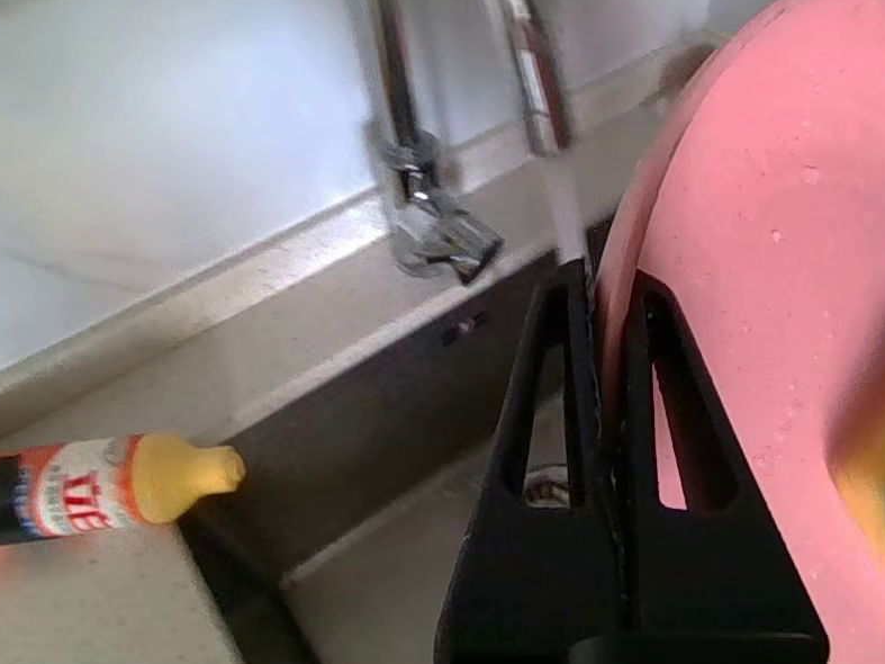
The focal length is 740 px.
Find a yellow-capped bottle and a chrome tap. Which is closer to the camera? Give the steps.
Yellow-capped bottle: pixel (16, 495), depth ≈ 39.3 cm
Chrome tap: pixel (522, 42), depth ≈ 28.2 cm
Comparison: 28.2 < 39.3
Closer: chrome tap
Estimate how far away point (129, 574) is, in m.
0.407
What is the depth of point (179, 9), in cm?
38.3
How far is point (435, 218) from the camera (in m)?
0.475
